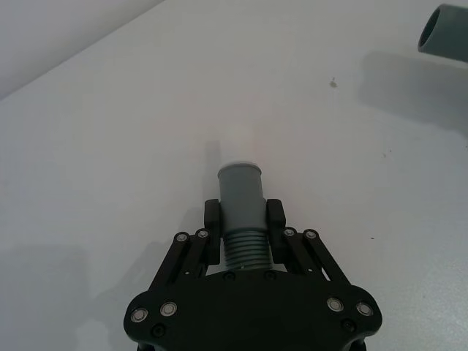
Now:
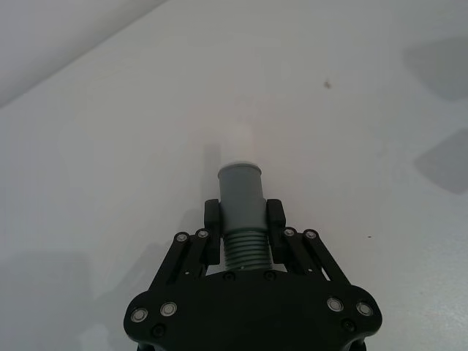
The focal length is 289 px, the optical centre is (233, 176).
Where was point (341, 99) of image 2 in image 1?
[345, 99]
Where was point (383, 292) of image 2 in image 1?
[385, 295]
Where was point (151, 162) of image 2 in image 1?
[152, 160]
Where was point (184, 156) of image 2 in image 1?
[185, 154]
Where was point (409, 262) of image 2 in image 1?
[412, 265]
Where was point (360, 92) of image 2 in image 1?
[363, 92]
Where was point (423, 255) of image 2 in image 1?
[426, 258]
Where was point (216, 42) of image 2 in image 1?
[218, 39]
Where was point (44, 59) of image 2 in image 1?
[44, 54]
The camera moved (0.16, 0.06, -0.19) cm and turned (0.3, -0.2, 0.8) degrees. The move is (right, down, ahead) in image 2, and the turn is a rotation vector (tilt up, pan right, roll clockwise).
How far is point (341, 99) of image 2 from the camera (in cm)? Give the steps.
In image 1: (345, 99)
Lens distortion: small
Corrected for the turn = (345, 99) rotated by (-0.3, 0.2, -0.8) degrees = (345, 99)
Disparity in x = 345 − 341 = 4 px, too small to triangulate
Depth ≈ 20.8 cm
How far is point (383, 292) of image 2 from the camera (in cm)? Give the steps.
In image 1: (385, 295)
Lens distortion: small
Corrected for the turn = (385, 295) rotated by (-0.3, 0.2, -0.8) degrees = (388, 295)
Disparity in x = 388 − 383 = 5 px, too small to triangulate
Depth ≈ 15.2 cm
